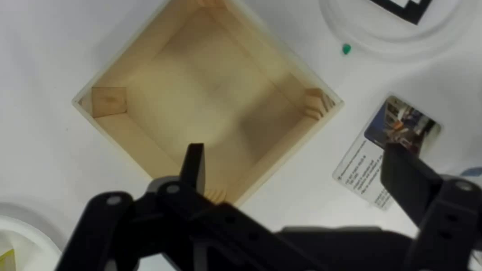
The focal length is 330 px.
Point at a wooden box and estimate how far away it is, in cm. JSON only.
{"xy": [201, 76], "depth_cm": 27.3}
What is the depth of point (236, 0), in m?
0.221
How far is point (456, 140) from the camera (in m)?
0.264
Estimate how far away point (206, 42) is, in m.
0.271
